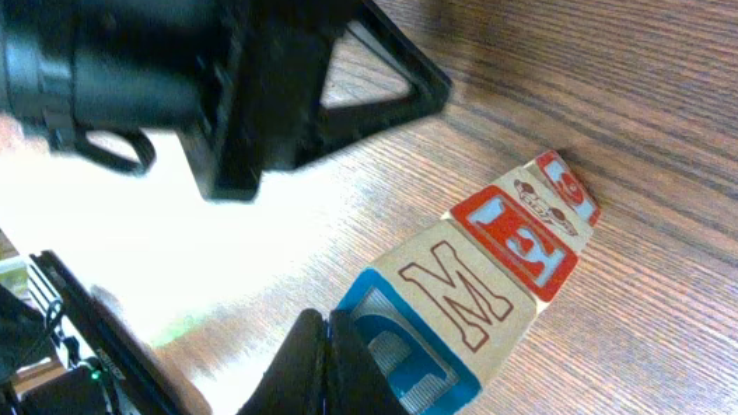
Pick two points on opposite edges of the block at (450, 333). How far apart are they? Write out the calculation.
Actual span ~ 3.3 cm
Endpoints: (377, 260), (493, 376)
Apparent span = sqrt((493 - 377)**2 + (376 - 260)**2) = 164 px
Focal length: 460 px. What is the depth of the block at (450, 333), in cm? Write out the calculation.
Distance = focal length * actual span / apparent span = 460 * 3.3 / 164 = 9.3 cm
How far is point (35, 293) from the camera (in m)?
0.54
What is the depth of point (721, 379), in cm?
15.3
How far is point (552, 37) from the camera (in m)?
0.17
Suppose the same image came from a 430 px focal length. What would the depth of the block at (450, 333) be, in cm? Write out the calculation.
Distance = focal length * actual span / apparent span = 430 * 3.3 / 164 = 8.7 cm
